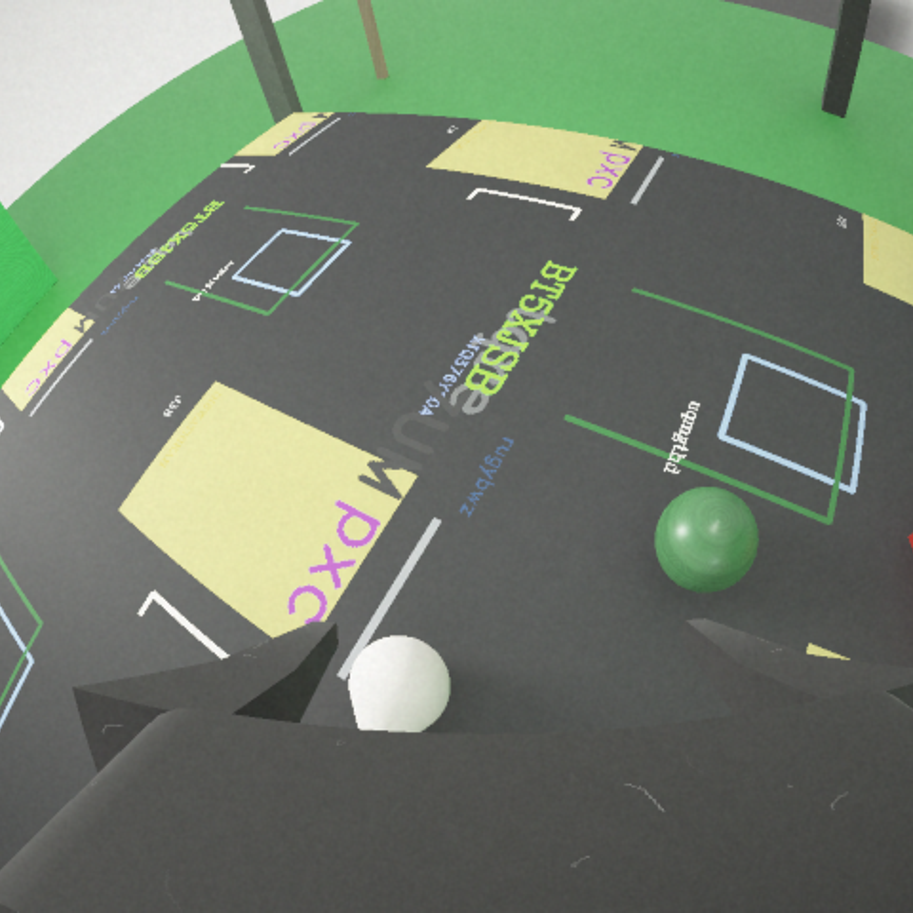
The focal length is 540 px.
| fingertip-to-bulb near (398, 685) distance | 59 mm |
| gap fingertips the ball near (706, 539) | 87 mm |
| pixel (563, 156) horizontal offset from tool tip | right by 61 mm |
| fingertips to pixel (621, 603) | 91 mm |
